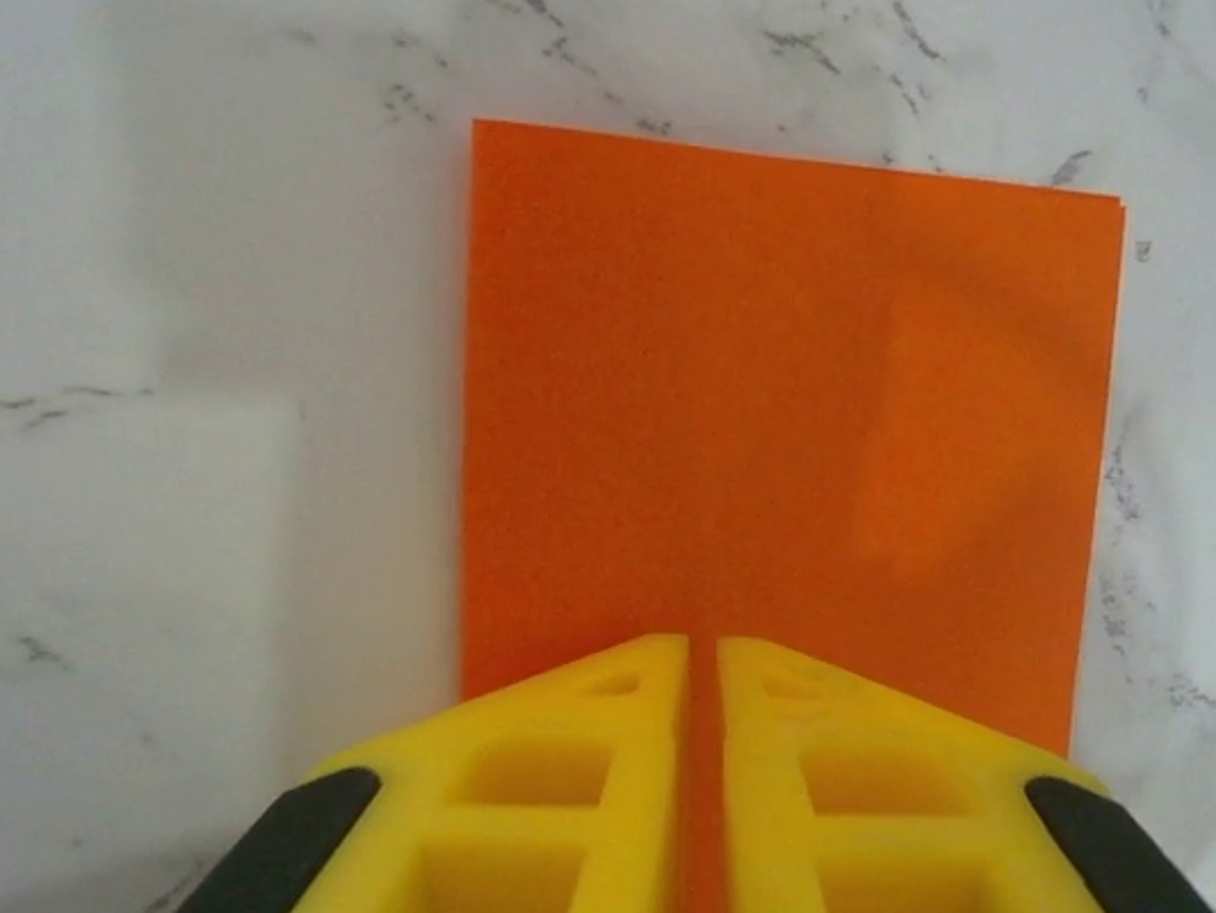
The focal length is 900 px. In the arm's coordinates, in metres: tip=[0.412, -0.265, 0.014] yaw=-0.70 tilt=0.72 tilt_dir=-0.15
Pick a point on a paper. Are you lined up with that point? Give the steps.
Paper: pixel (790, 409)
Spot straight below the gripper: (698, 679)
Error right in the image ~ 0.010 m
Error up in the image ~ 0.029 m
Image right, in the arm's axes = (cos(yaw), sin(yaw)) = (cos(-0.70), sin(-0.70)) = (0.765, -0.644)
Image up, in the arm's axes = (-sin(yaw), cos(yaw)) = (0.644, 0.765)
Move = error right * image right + error up * image up = 0.010 * (0.765, -0.644) + 0.029 * (0.644, 0.765) = (0.026, 0.016) m
Goal = tip + move = (0.412, -0.265) + (0.026, 0.016) = (0.438, -0.249) m
Length of the move = sqrt(0.026**2 + 0.016**2) = 0.031 m
Lined up (within 0.02 m)? 0.031 >= 0.02, so no
